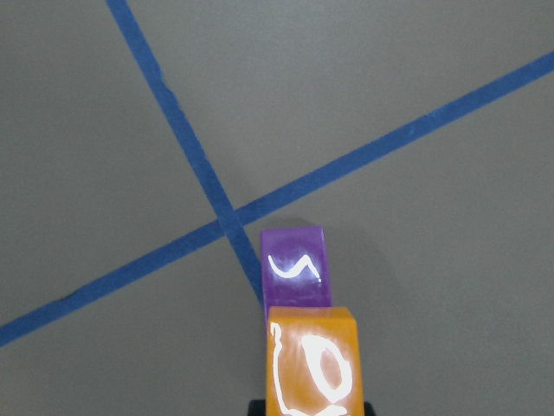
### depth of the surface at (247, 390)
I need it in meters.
0.212 m

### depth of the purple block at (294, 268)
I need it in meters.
0.185 m

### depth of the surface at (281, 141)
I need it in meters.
0.216 m

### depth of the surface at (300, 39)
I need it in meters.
0.218 m

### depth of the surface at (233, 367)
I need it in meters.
0.212 m

